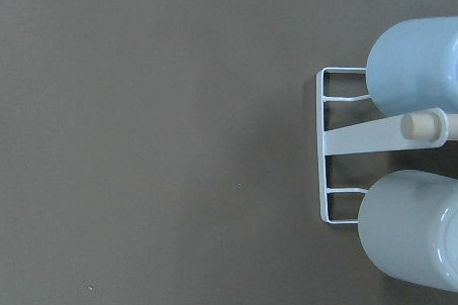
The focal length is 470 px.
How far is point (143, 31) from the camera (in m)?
0.408
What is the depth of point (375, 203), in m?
0.314
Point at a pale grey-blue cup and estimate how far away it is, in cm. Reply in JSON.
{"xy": [432, 232], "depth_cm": 25.7}
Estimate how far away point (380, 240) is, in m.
0.300
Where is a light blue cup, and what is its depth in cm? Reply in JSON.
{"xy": [437, 66], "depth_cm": 26.8}
